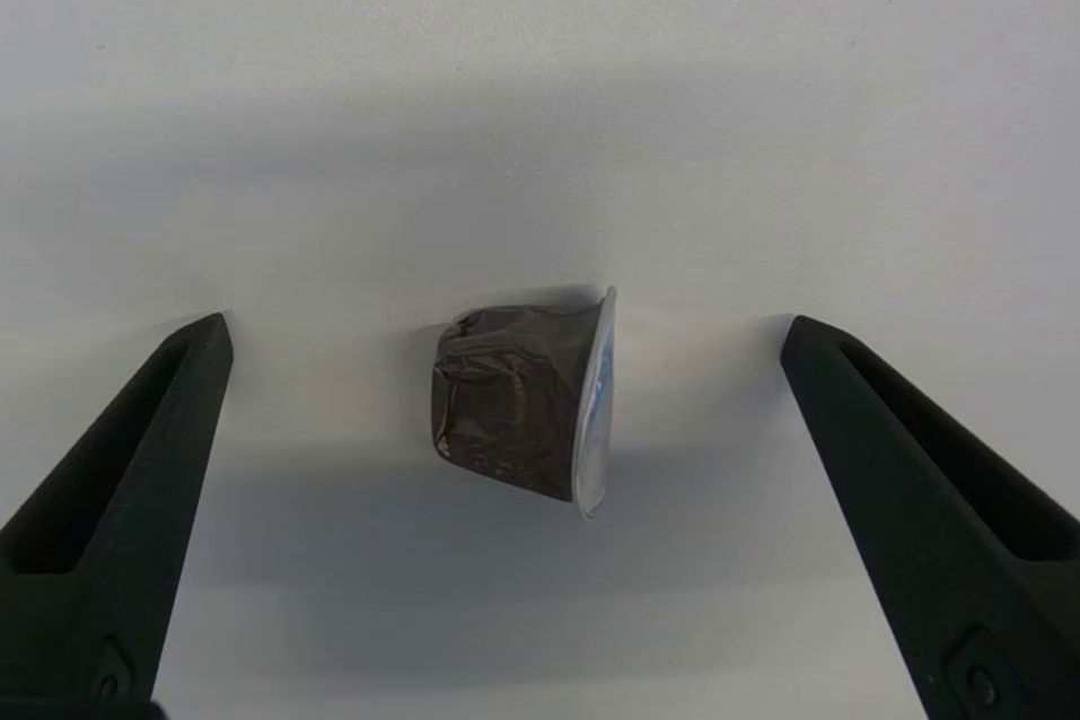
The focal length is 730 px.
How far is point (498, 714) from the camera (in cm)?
15.2
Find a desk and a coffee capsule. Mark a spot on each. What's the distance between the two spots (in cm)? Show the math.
Desk: pixel (451, 98), depth ≈ 11.2 cm
Coffee capsule: pixel (526, 402), depth ≈ 10.8 cm
Offset across the image ≈ 4.8 cm
Depth offset = 11.2 - 10.8 = 0.4 cm
Total distance = √(offset across the image² + depth offset²) = √(4.8² + 0.4²) = 4.8 cm
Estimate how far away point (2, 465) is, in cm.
13.0
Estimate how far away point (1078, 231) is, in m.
0.121
